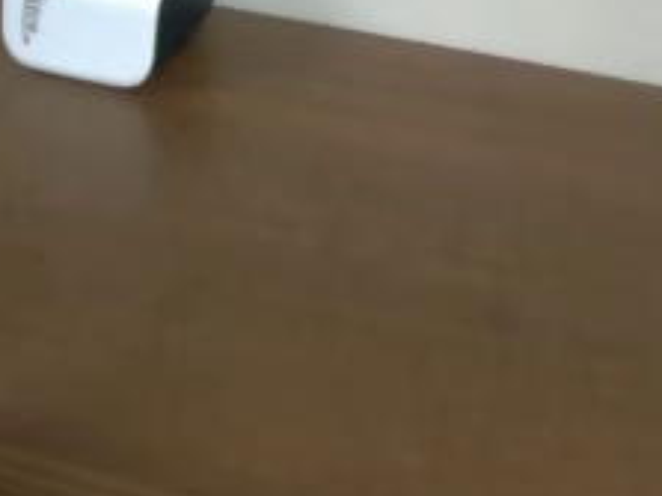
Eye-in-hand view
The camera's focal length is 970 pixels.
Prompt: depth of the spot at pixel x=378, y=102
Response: approximately 0.557m

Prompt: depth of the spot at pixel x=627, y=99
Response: approximately 0.588m

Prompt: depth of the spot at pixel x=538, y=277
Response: approximately 0.429m

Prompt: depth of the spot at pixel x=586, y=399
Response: approximately 0.368m

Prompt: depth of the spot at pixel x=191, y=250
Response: approximately 0.427m

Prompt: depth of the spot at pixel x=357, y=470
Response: approximately 0.333m

